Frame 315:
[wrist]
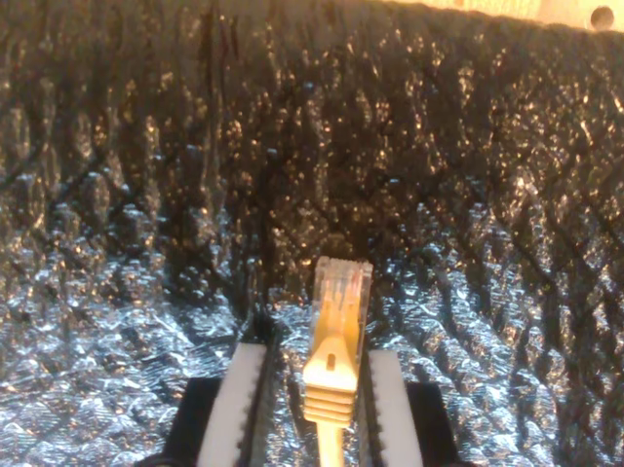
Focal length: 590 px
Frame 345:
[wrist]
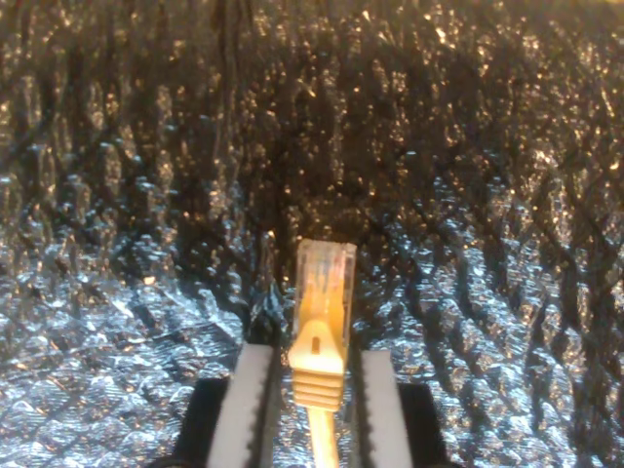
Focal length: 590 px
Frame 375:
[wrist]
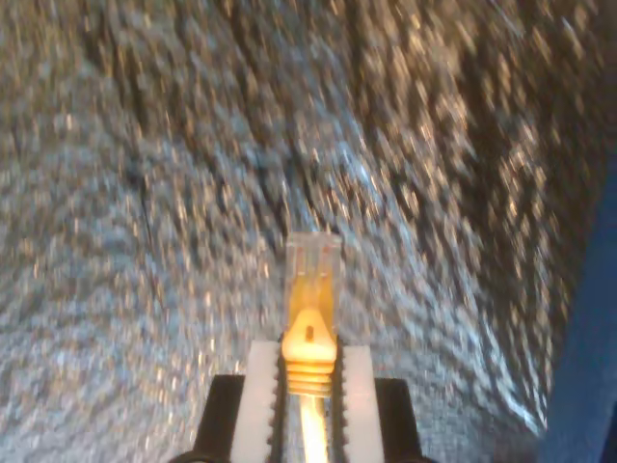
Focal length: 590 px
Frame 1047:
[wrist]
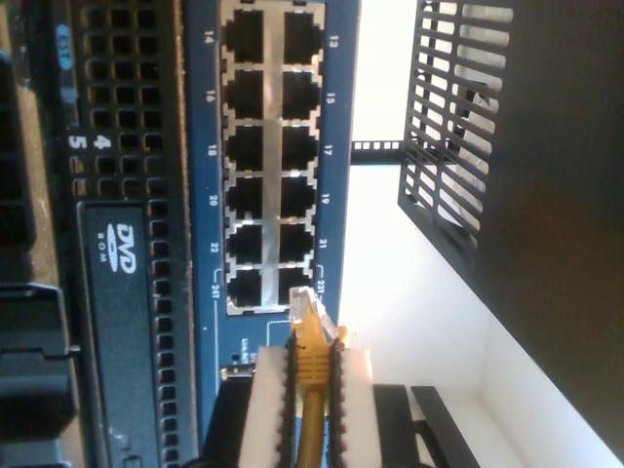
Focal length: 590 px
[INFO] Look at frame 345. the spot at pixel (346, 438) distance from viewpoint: 6 inches
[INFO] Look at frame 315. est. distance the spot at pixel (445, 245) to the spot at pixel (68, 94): 4 inches
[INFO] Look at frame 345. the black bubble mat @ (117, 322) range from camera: 5 inches
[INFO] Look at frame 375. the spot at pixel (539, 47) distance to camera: 9 inches
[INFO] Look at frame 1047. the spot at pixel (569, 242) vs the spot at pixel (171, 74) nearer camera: the spot at pixel (171, 74)
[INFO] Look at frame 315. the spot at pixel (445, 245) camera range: 6 inches
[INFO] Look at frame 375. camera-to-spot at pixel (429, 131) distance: 9 inches
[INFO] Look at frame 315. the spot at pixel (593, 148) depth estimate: 5 inches
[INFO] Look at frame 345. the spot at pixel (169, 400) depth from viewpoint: 6 inches
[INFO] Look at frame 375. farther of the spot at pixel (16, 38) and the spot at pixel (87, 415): the spot at pixel (87, 415)
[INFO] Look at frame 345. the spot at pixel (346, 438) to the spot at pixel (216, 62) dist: 4 inches
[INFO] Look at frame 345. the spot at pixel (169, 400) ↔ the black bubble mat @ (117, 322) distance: 1 inch
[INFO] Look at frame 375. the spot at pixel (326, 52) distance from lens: 9 inches
